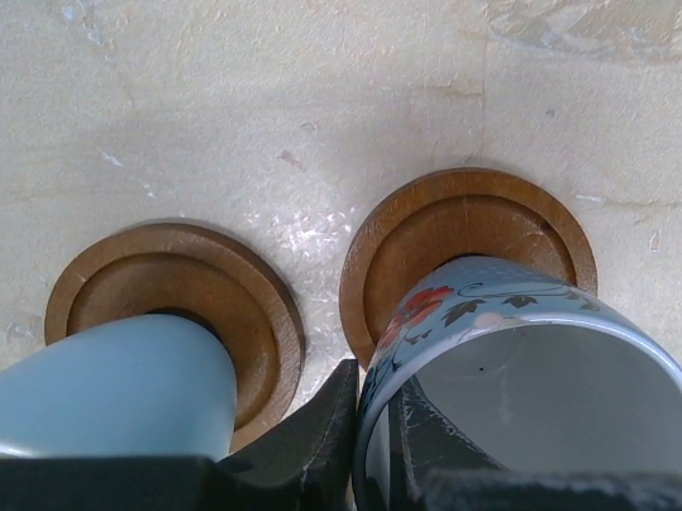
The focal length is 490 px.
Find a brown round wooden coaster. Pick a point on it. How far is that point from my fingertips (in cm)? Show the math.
Where the fingertips would meet: pixel (376, 369), depth ~ 14.8 cm
Brown round wooden coaster: pixel (185, 270), depth ~ 20.4 cm
Ahead = object depth - fingertip depth = 20.4 - 14.8 = 5.6 cm
Right of the fingertips ~ -8.2 cm
Down from the fingertips ~ -3.2 cm
Straight-line distance = sqrt(ahead**2 + right**2 + down**2) = sqrt(5.6**2 + (-8.2)**2 + (-3.2)**2) = 10.4 cm
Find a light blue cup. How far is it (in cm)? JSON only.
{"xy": [544, 376], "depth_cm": 18.5}
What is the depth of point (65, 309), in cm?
20.5
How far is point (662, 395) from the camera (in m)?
0.119
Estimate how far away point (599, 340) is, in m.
0.149
